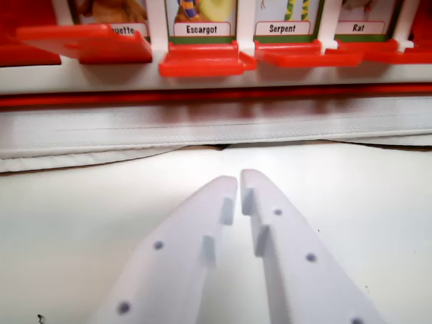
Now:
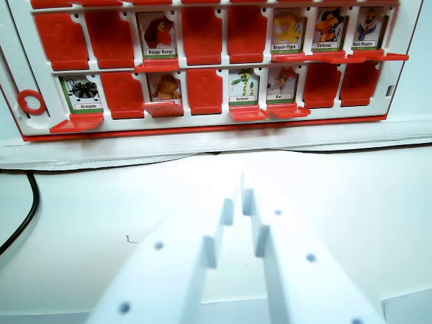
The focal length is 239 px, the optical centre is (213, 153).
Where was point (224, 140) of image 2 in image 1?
[239, 121]
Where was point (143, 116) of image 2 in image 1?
[58, 62]
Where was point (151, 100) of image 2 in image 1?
[77, 22]
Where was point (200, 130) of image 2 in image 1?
[189, 97]
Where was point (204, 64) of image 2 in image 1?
out of view
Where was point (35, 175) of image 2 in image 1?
out of view
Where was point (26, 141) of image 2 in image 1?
out of view
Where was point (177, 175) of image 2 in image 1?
[146, 187]
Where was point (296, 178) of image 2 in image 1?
[371, 196]
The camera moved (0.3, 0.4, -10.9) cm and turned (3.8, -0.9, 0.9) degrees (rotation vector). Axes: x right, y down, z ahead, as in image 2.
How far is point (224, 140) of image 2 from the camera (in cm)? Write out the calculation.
Match in image 1: (239, 121)
Lens distortion: small
Corrected for the turn = (239, 121) rotated by (-3.8, 0.9, -0.9) degrees = (242, 137)
Disparity in x = 242 - 224 = 18 px
Pixels from centre = 242 - 213 = 29 px
Depth = (focal length * move right - pixels from centre * move ahead) / disparity = (239 * 0.3 - 29 * (-10.9)) / 18 = (71.7 - (-316.1)) / 18 = 387.8 / 18 = 21.5 cm
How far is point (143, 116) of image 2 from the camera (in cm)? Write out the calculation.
Match in image 1: (58, 62)
Lens distortion: small
Corrected for the turn = (58, 62) rotated by (-3.8, 0.9, -0.9) degrees = (65, 83)
Disparity in x = 65 - 143 = -78 px
Pixels from centre = 65 - 213 = -148 px
Depth = (focal length * move right - pixels from centre * move ahead) / disparity = (239 * 0.3 - (-148) * (-10.9)) / (-78) = (71.7 - 1613.2) / (-78) = -1541.5 / (-78) = 19.8 cm
